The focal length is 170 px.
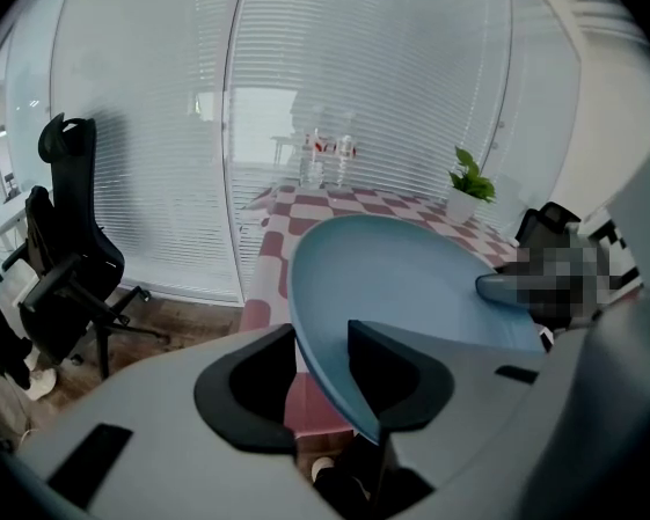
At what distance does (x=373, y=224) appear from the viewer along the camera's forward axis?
18.3cm

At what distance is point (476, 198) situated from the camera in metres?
0.40

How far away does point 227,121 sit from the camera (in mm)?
398

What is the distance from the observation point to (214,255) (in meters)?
0.72

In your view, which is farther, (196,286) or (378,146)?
(196,286)

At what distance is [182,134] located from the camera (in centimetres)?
38.8

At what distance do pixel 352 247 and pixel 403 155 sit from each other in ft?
1.98

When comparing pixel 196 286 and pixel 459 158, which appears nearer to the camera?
pixel 459 158

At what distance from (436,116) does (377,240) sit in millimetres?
676

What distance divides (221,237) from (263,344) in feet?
2.40

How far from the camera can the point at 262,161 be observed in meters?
0.50

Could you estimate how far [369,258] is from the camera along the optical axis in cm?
16.8

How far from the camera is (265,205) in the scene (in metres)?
0.50

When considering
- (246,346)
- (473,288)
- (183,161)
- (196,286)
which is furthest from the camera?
(196,286)

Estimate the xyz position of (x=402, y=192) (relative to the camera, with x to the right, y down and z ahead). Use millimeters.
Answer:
(315, -267, 640)

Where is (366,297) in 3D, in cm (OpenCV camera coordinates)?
(3.6, 3.2, 14.8)

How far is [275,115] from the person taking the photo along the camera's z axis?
419mm

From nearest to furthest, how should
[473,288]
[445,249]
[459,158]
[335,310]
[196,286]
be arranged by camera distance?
[335,310], [473,288], [445,249], [459,158], [196,286]

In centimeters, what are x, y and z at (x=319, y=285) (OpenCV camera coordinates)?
(-0.4, 1.9, 13.3)

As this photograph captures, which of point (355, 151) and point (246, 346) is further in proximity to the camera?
point (355, 151)

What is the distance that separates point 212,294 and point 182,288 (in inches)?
7.79

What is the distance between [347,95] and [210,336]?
3.952 feet

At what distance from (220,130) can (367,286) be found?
61.0cm
